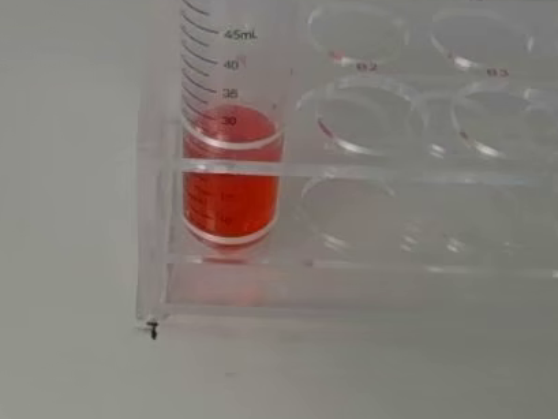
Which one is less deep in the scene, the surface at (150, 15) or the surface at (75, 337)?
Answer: the surface at (75, 337)
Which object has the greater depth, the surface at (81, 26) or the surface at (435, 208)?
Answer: the surface at (81, 26)
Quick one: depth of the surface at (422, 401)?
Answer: roughly 26.5 cm
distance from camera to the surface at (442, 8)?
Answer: roughly 38.3 cm
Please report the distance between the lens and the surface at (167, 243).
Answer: roughly 27.4 cm
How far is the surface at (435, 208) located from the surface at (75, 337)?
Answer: roughly 12.8 cm
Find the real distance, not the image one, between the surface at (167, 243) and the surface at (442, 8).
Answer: roughly 17.8 cm
